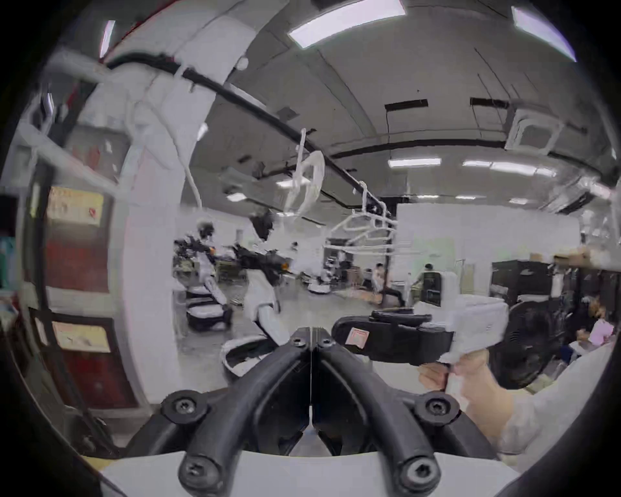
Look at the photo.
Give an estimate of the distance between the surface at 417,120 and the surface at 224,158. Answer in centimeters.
560 cm

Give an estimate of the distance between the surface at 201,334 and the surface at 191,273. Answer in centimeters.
117 cm

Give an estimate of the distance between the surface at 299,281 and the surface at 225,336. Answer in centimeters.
437 cm

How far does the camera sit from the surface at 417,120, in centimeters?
351 cm

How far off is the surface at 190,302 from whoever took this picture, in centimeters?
234 cm

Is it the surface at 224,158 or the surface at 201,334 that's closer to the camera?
the surface at 201,334

